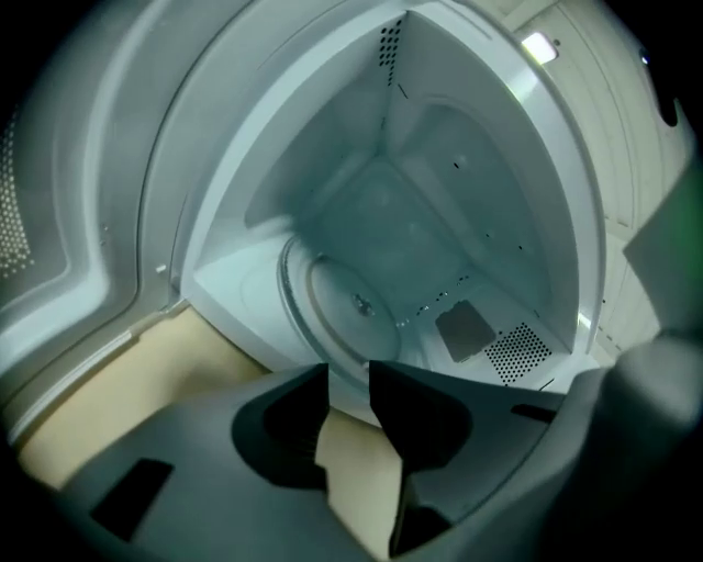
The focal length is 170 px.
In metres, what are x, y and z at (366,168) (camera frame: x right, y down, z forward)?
(0.025, -0.187, 0.243)

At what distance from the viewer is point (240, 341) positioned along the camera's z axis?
89 mm

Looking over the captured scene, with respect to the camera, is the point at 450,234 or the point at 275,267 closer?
the point at 275,267

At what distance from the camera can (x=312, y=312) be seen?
0.149 meters

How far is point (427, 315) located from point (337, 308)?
20.6cm

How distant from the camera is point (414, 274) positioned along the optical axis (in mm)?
298

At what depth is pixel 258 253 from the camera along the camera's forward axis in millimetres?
134

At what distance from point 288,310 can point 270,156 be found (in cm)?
10.6

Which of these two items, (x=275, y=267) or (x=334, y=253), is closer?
(x=275, y=267)

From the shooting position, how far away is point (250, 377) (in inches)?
4.30

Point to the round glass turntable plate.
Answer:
(353,303)

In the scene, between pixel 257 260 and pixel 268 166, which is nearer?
pixel 268 166

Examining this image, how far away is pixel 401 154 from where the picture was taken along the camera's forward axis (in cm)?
19.2

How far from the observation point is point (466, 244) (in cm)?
25.0

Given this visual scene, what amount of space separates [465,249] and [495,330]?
151 mm

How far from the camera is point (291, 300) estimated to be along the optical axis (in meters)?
0.137

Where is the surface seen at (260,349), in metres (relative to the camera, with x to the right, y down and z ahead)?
(-0.058, 0.044, 0.095)
